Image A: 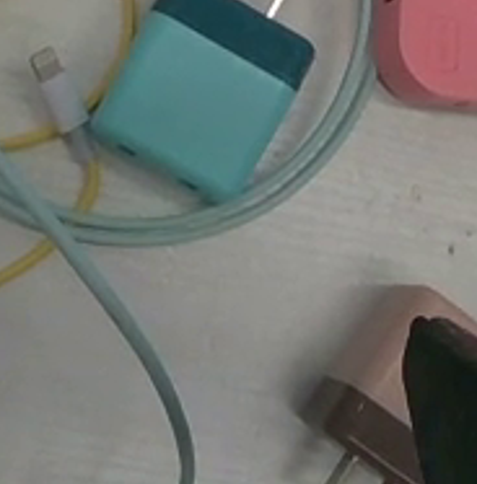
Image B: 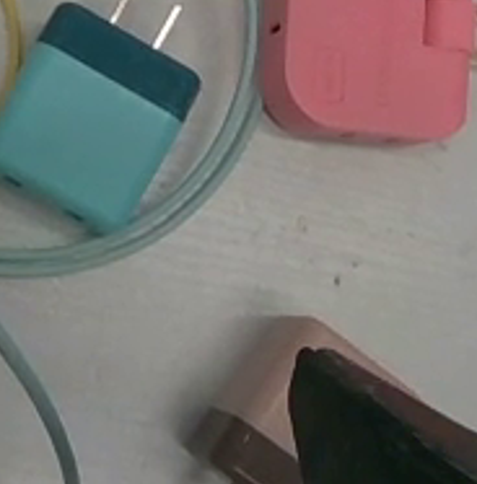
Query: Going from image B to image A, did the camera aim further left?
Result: yes
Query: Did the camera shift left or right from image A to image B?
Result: right
